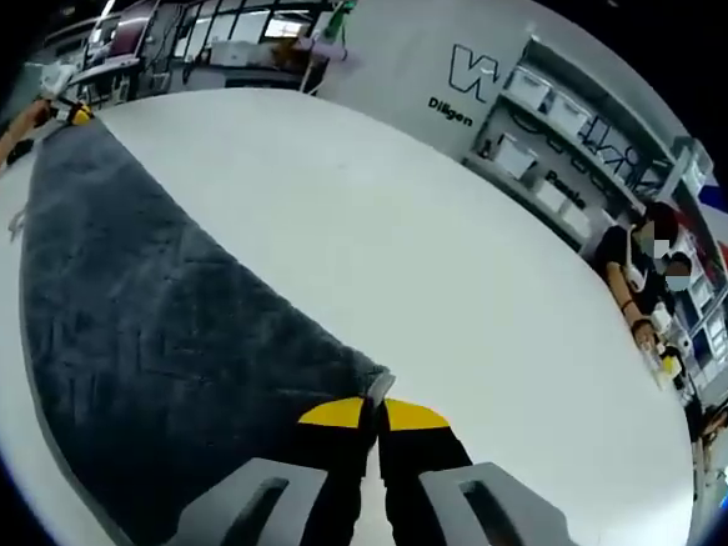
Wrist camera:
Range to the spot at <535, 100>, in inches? about 48.7 in
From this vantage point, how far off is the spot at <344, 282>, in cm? about 19.9 cm
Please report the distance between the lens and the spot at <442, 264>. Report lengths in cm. about 27.2 cm
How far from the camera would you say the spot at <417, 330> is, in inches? about 7.5 in
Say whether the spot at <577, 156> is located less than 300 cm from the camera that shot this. yes
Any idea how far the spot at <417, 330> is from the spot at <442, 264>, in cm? about 10.6 cm
